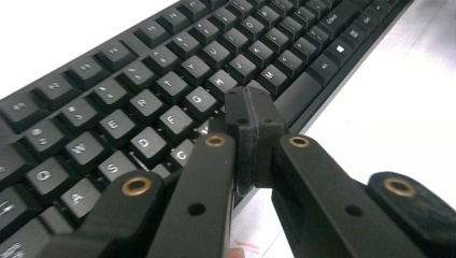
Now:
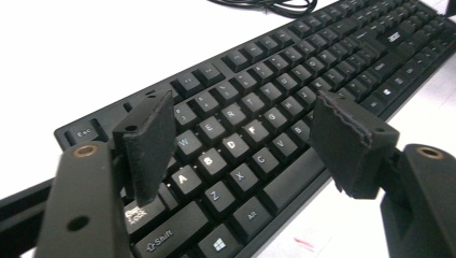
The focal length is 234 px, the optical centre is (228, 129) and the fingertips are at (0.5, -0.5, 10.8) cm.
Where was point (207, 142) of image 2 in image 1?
[110, 144]
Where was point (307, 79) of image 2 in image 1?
[242, 45]
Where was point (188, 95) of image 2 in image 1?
[87, 85]
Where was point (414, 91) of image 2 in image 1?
[372, 45]
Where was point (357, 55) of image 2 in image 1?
[305, 8]
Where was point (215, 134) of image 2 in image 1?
[122, 132]
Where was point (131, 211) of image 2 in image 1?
[7, 252]
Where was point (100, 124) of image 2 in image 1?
out of view
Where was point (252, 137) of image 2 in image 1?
[170, 128]
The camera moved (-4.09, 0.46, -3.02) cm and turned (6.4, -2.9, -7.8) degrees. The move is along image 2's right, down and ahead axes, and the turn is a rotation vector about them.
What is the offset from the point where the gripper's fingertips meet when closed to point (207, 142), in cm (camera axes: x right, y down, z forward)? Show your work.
Match in image 1: (110, 144)
Lens distortion: small
Without the rotation = (110, 144) rotated by (-6.4, 2.9, 7.8) degrees = (121, 155)
Disparity in x = 121 - 207 = -86 px
Pixels from centre = 121 - 228 = -107 px
Depth = (focal length × move right - pixels from centre × move ahead) / disparity = (234 × (-4.09) - (-107) × (-3.02)) / (-86) = (-957.06 - 323.14) / (-86) = -1280.2 / (-86) = 14.9 cm
Right of the camera = (x - centre x) × depth / focal length = (207 - 228) × 14.9 / 234 = -1.3 cm
Down from the camera = (y - centre y) × depth / focal length = (142 - 129) × 14.9 / 234 = 0.8 cm
From the fingertips = (right, down, depth) - fingertips = (-1.3, 0.8, 14.9) - (0.5, -0.5, 10.8) = (-1.8, 1.3, 4.1) cm
Would the fingertips close on that exact spot? no
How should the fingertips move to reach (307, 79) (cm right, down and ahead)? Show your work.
Match in image 1: (242, 45)
Lens distortion: small
Without the rotation = (242, 45) rotated by (-6.4, 2.9, 7.8) degrees = (263, 76)
Disparity in x = 263 - 307 = -44 px
Pixels from centre = 263 - 228 = 35 px
Depth = (focal length × move right - pixels from centre × move ahead) / disparity = (234 × (-4.09) - 35 × (-3.02)) / (-44) = (-957.06 - (-105.7)) / (-44) = -851.36 / (-44) = 19.3 cm
Right of the camera = (x - centre x) × depth / focal length = (307 - 228) × 19.3 / 234 = 6.5 cm
Down from the camera = (y - centre y) × depth / focal length = (79 - 129) × 19.3 / 234 = -4.1 cm
From the fingertips = (right, down, depth) - fingertips = (6.5, -4.1, 19.3) - (0.5, -0.5, 10.8) = (6.0, -3.6, 8.5) cm
Would the fingertips close on that exact spot? no
